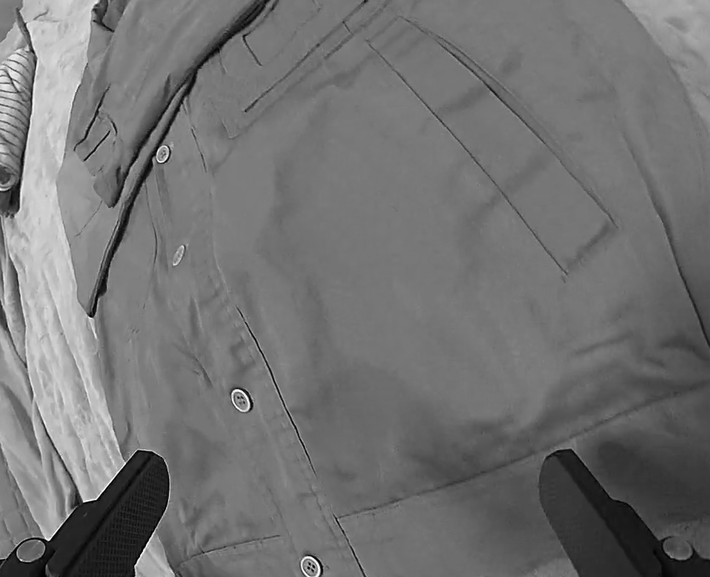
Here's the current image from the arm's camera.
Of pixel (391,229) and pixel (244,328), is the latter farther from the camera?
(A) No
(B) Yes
B
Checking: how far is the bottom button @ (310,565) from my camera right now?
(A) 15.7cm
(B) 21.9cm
B
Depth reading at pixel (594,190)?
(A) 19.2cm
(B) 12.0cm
B
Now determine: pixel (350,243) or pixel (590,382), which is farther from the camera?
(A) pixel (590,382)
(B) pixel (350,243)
B
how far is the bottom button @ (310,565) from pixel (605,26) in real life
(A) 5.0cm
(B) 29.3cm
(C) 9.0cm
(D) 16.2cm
B
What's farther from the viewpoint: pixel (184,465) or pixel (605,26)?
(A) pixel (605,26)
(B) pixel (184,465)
B
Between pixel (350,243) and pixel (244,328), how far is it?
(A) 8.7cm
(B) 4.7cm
A
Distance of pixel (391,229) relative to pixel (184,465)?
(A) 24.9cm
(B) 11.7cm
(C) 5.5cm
A
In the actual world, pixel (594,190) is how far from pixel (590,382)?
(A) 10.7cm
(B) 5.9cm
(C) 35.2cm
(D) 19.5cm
B
